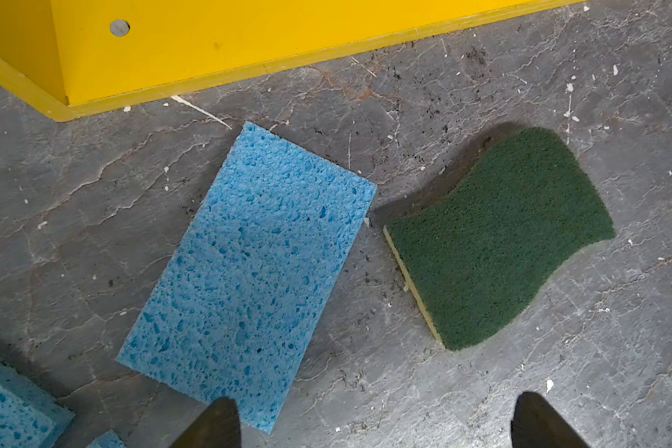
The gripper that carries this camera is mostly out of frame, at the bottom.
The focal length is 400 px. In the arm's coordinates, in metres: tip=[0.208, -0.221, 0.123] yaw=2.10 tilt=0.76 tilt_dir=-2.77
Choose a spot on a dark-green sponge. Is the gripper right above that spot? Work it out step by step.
Dark-green sponge: at (498, 234)
Spot straight below the gripper: (347, 370)
Gap right in the image ~ 0.074 m
Gap up in the image ~ 0.062 m
Image right, in the arm's axes = (cos(yaw), sin(yaw)) = (cos(2.10), sin(2.10)) = (-0.505, 0.863)
Image up, in the arm's axes = (-sin(yaw), cos(yaw)) = (-0.863, -0.505)
Move = gap right * image right + gap up * image up = 0.074 * (-0.505, 0.863) + 0.062 * (-0.863, -0.505) = (-0.091, 0.033) m
Goal = tip + move = (0.208, -0.221) + (-0.091, 0.033) = (0.117, -0.188) m
Distance to move = sqrt((-0.091)**2 + 0.033**2) = 0.097 m
Lined up (within 0.02 m)? 0.097 >= 0.02, so no
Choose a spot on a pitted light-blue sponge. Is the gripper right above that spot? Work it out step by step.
Pitted light-blue sponge: at (249, 272)
Spot straight below the gripper: (347, 370)
Gap right in the image ~ -0.049 m
Gap up in the image ~ 0.044 m
Image right, in the arm's axes = (cos(yaw), sin(yaw)) = (cos(2.10), sin(2.10)) = (-0.505, 0.863)
Image up, in the arm's axes = (-sin(yaw), cos(yaw)) = (-0.863, -0.505)
Move = gap right * image right + gap up * image up = -0.049 * (-0.505, 0.863) + 0.044 * (-0.863, -0.505) = (-0.013, -0.065) m
Goal = tip + move = (0.208, -0.221) + (-0.013, -0.065) = (0.195, -0.286) m
Distance to move = sqrt((-0.013)**2 + (-0.065)**2) = 0.066 m
Lined up (within 0.02 m)? 0.066 >= 0.02, so no
